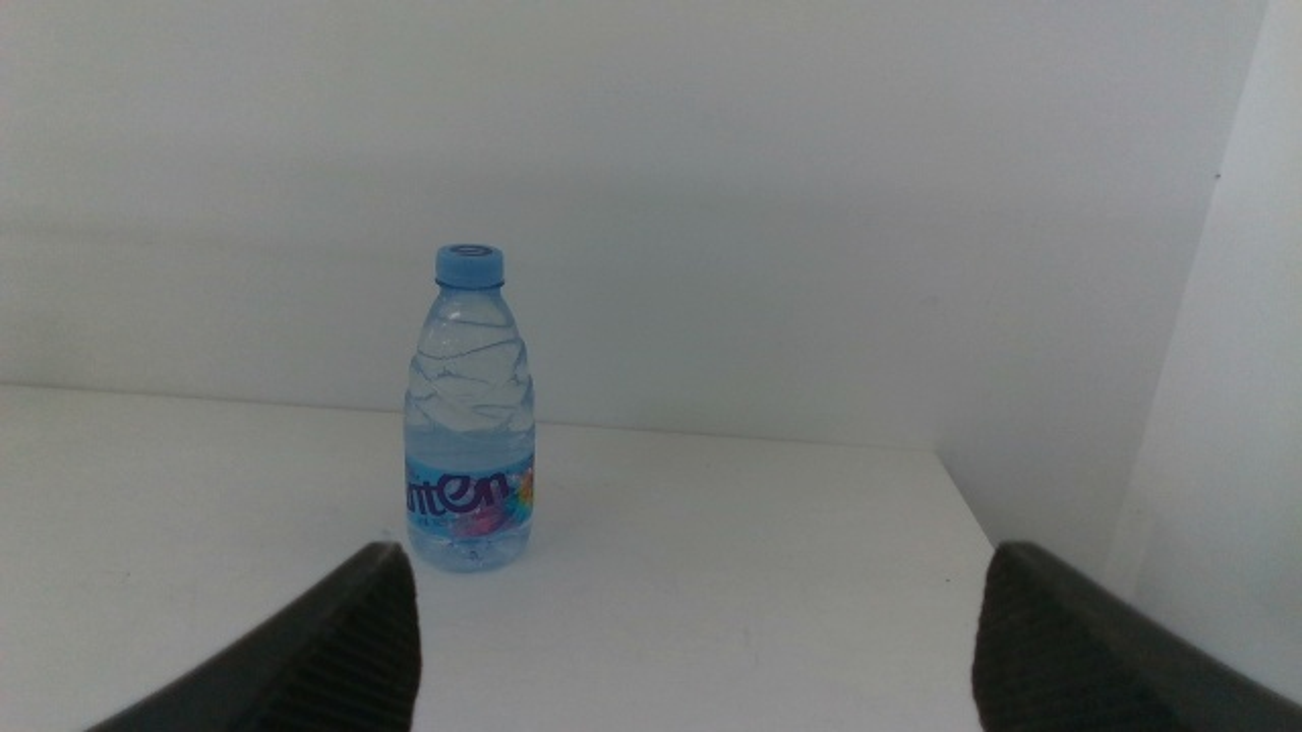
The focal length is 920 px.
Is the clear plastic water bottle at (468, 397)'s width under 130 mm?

yes

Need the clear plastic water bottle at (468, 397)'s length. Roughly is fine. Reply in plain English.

Along its longest axis, the clear plastic water bottle at (468, 397) measures 164 mm.

